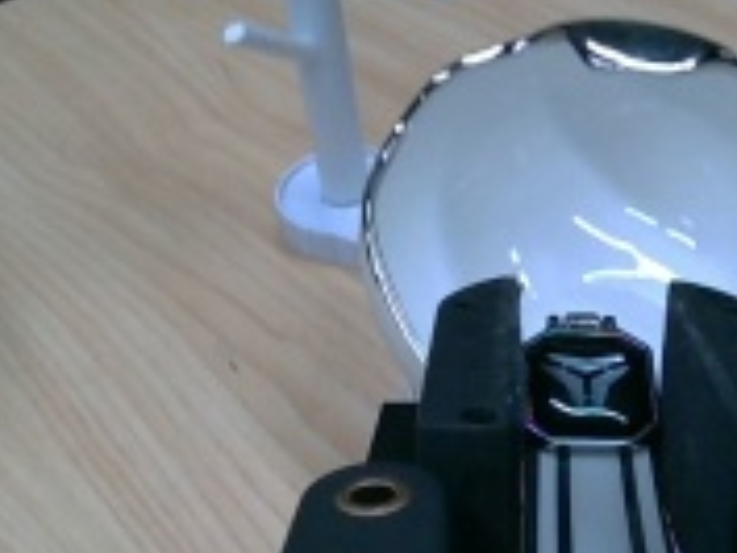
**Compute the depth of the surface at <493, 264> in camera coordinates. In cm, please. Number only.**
30.1

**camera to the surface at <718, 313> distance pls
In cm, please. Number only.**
9.2

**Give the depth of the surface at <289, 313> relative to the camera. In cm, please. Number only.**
35.7

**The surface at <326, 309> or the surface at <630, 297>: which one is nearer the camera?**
surface at <630, 297>

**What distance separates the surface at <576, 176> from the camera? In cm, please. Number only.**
30.1

